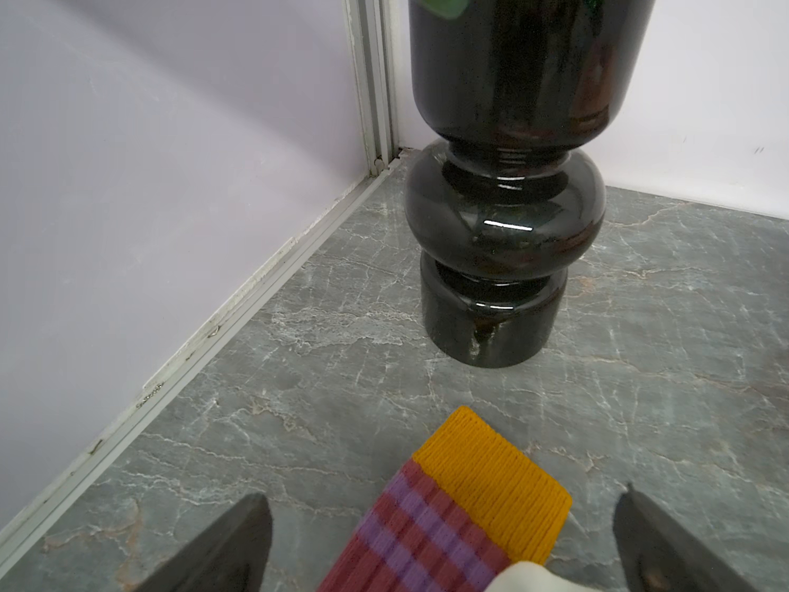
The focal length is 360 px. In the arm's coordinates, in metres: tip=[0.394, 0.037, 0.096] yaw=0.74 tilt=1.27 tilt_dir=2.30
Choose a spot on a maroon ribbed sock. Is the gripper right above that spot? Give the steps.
Maroon ribbed sock: at (418, 554)
Where the gripper would land: (433, 582)
Gap right in the picture ~ -0.007 m
Gap up in the picture ~ 0.009 m
Picture right, in the arm's axes = (cos(yaw), sin(yaw)) = (cos(0.74), sin(0.74)) = (0.738, 0.674)
Picture up, in the arm's axes = (-sin(yaw), cos(yaw)) = (-0.674, 0.738)
Move = gap right * picture right + gap up * picture up = -0.007 * (0.738, 0.674) + 0.009 * (-0.674, 0.738) = (-0.011, 0.002) m
Goal = tip + move = (0.394, 0.037) + (-0.011, 0.002) = (0.383, 0.039) m
Length of the move = sqrt((-0.011)**2 + 0.002**2) = 0.011 m
Lined up (within 0.02 m)? 0.011 < 0.02, so yes
